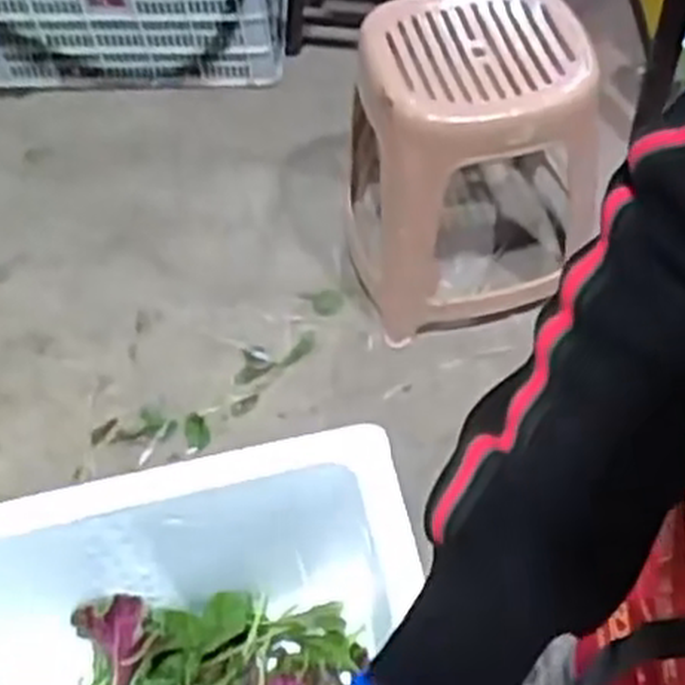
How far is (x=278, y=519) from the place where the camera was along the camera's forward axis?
0.892m

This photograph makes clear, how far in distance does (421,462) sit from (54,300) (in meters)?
0.740

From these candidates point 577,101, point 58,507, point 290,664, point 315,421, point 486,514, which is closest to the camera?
point 486,514

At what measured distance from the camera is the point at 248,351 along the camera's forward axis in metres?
1.660

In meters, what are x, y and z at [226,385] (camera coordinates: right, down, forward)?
(-0.191, 0.071, 1.662)

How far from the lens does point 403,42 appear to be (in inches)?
56.93

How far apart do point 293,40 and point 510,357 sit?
3.020 feet

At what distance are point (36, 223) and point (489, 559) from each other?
1.581m

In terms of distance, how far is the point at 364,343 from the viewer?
167.9cm

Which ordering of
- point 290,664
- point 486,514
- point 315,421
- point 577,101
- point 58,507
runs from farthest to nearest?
point 315,421 → point 577,101 → point 290,664 → point 58,507 → point 486,514

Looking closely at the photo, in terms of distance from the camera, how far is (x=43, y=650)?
1021 mm

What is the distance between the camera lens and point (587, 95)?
1358 millimetres

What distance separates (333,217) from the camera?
6.017 feet

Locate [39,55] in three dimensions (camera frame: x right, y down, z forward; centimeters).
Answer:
(-60.0, -57.7, 197.9)

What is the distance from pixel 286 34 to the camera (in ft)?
6.639

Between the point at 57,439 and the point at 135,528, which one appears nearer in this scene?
the point at 135,528

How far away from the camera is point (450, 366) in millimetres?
1629

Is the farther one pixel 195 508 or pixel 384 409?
pixel 384 409

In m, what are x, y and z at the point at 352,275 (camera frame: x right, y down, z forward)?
(0.021, -0.121, 1.733)

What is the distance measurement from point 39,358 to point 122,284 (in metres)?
0.185

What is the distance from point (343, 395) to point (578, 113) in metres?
0.590

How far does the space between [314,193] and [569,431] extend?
61.61 inches

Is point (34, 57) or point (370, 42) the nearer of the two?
point (370, 42)
